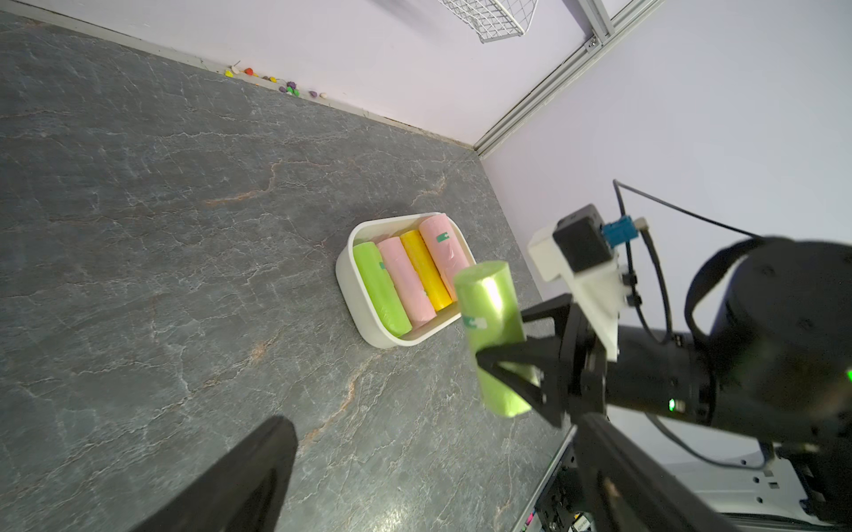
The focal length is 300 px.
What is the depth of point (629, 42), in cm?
69.0
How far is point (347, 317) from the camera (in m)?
0.40
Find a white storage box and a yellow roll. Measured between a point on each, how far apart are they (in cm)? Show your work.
White storage box: pixel (377, 229), depth ≈ 41.4 cm
Yellow roll: pixel (412, 240), depth ≈ 45.9 cm
Offset in the image plane ≈ 4.8 cm
Depth offset = 45.9 - 41.4 = 4.5 cm
Total distance = sqrt(offset in the image plane^2 + depth offset^2) = sqrt(4.8^2 + 4.5^2) = 6.6 cm
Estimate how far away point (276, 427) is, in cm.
9.2
